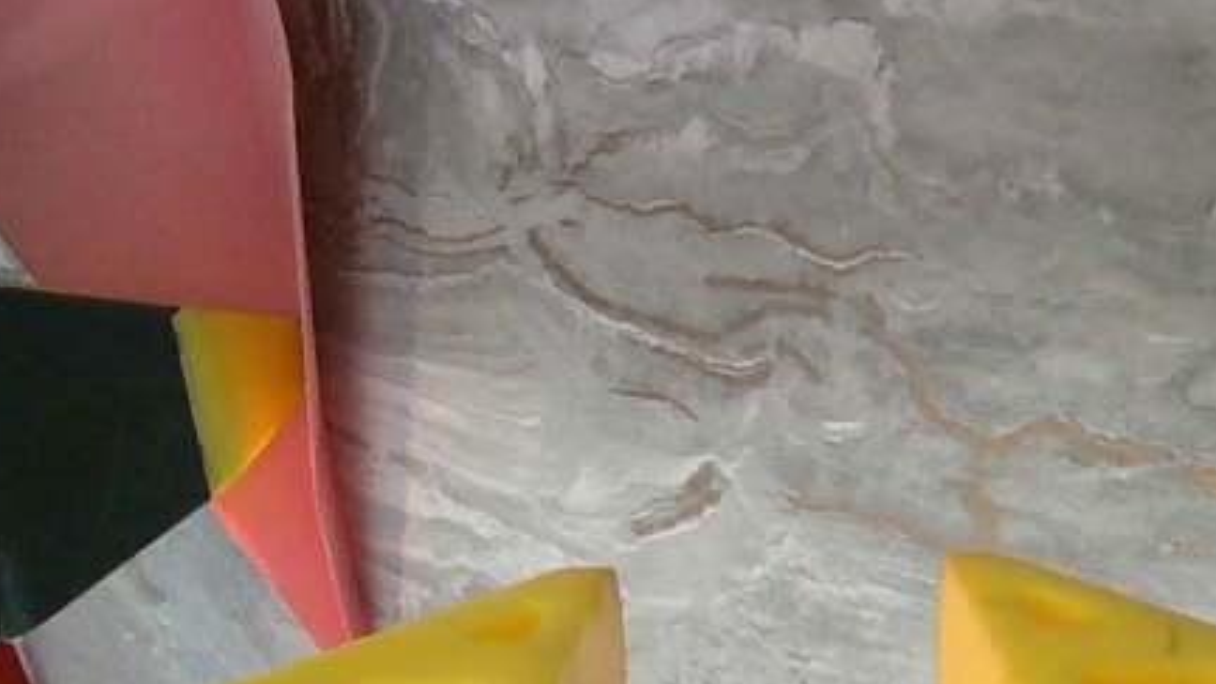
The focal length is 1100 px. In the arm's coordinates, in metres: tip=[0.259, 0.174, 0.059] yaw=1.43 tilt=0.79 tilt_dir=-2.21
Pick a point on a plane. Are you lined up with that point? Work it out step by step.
Plane: pixel (91, 57)
Where the gripper would land if lowered straight down: (1035, 473)
Offset right in the picture ≈ -0.209 m
Offset up in the picture ≈ 0.055 m
Picture right, in the arm's axes = (cos(yaw), sin(yaw)) = (cos(1.43), sin(1.43)) = (0.140, 0.990)
Picture up, in the arm's axes = (-sin(yaw), cos(yaw)) = (-0.990, 0.140)
Move = offset right × picture right + offset up × picture up = -0.209 × (0.140, 0.990) + 0.055 × (-0.990, 0.140) = (-0.084, -0.199) m
Target = tip + move = (0.259, 0.174) + (-0.084, -0.199) = (0.175, -0.025) m
Length of the move = √((-0.084)² + (-0.199)²) = 0.216 m
Lined up (within 0.02 m)? 0.216 ≥ 0.02, so no
